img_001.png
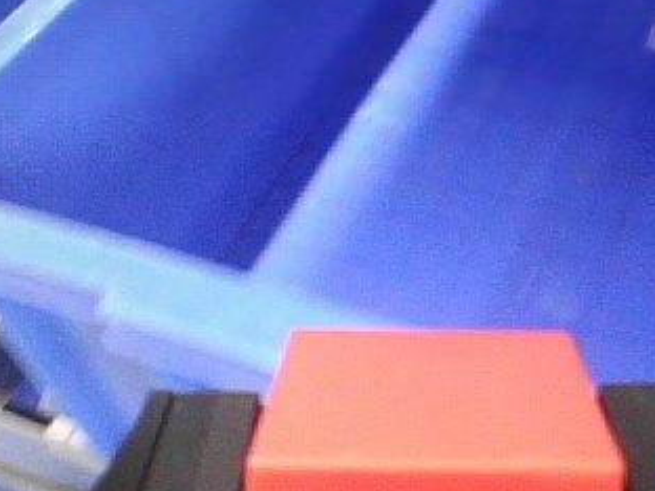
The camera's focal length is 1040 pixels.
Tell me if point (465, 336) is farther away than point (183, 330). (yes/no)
No
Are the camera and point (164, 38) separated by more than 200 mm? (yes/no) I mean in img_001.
Yes
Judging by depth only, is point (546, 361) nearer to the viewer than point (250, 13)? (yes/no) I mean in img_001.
Yes
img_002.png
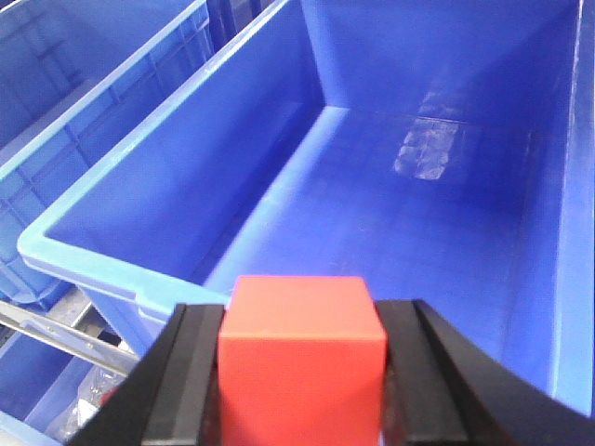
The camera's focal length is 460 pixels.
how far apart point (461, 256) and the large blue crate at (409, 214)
Around 76 mm, point to point.
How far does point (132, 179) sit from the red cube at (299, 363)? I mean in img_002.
They're about 336 mm apart.
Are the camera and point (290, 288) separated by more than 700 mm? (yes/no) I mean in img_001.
No
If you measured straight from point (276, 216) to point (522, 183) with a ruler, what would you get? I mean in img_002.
roughly 281 mm
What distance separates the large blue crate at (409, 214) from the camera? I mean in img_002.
It's 512 mm away.
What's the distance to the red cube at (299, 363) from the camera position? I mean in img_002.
Roughly 91 mm from the viewpoint.
